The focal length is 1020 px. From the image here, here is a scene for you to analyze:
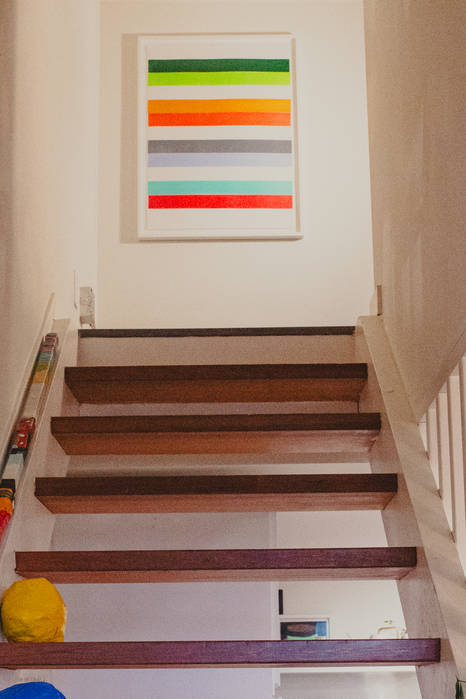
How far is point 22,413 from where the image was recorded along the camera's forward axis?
2501mm

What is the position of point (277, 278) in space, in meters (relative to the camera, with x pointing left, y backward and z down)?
(-0.21, -4.79, -0.32)

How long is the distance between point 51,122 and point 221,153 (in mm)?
1782

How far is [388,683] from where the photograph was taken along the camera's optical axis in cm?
502

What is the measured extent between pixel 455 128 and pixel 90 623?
8.36ft

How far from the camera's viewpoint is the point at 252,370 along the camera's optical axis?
305cm

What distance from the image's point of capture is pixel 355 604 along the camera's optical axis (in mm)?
5068

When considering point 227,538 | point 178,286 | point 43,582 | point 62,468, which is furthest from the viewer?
point 178,286

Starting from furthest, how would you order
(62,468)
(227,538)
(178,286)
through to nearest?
(178,286)
(227,538)
(62,468)

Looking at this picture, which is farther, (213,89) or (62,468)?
(213,89)

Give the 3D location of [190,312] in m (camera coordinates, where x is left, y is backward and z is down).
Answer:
(0.20, -4.75, -0.16)

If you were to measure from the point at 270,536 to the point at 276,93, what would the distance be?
2.21 meters

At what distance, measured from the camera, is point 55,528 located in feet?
13.3

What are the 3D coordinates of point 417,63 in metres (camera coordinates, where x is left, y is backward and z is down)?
(-0.44, -2.54, -0.68)

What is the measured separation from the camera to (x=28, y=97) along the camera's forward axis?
2829 millimetres

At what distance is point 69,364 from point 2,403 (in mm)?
872

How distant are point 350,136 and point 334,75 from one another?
12.7 inches

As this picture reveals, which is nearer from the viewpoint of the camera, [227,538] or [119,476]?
[119,476]

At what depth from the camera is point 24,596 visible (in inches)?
78.4

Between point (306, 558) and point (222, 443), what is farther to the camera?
point (222, 443)

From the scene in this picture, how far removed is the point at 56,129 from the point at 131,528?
61.6 inches

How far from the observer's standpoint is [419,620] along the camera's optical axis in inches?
83.8

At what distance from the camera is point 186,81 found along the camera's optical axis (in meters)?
5.04
